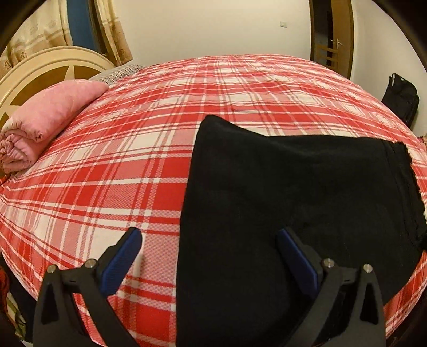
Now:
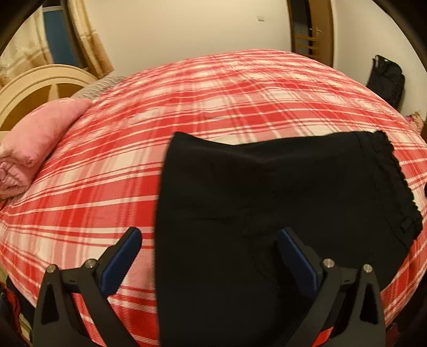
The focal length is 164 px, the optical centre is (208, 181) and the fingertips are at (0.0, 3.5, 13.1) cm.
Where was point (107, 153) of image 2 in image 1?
[125, 133]
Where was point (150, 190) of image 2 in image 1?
[174, 172]
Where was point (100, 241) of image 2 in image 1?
[110, 223]
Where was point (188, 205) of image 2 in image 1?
[224, 188]
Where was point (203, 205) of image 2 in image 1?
[241, 189]
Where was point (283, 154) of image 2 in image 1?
[319, 149]
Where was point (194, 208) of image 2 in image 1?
[231, 192]
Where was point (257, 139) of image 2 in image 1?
[287, 134]
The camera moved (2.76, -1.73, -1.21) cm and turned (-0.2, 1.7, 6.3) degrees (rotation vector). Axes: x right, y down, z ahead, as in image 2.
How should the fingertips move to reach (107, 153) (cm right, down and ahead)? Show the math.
Same point in image 1: (125, 133)
Lens distortion: large, but it mostly cancels out here
Without the rotation = (125, 133) rotated by (0.2, -1.7, -6.3) degrees = (114, 141)
Parallax in y = 141 − 153 = -12 px
Pixels from centre = 141 − 181 = -40 px
Depth = (focal length × move down − pixels from centre × move ahead) / parallax = (164 × (-1.73) − (-40) × (-1.21)) / (-12) = (-283.72 − 48.4) / (-12) = -332.12 / (-12) = 27.7 cm
Right of the camera ≈ -20.2 cm
Down from the camera ≈ -5.7 cm
Offset = (right, down, depth) − fingertips = (-20.2, -5.7, 27.7) − (0.0, 3.5, 13.1) = (-20.2, -9.2, 14.6) cm
Between the fingers? no
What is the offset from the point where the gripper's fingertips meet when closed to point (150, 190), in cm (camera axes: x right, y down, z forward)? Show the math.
Same point in image 1: (174, 172)
Lens distortion: too large to triangulate
Depth ≈ 19.4 cm
Right of the camera ≈ -7.3 cm
Down from the camera ≈ 1.0 cm
Offset = (right, down, depth) − fingertips = (-7.3, 1.0, 19.4) − (0.0, 3.5, 13.1) = (-7.3, -2.5, 6.3) cm
Between the fingers? no
